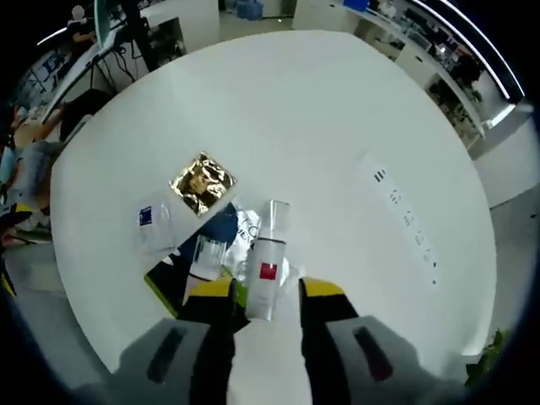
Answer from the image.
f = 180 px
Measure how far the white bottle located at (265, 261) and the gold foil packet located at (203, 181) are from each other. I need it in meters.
0.118 m
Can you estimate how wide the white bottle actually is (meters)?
0.031 m
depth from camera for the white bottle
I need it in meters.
0.154 m
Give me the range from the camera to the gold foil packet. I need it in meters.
0.203 m
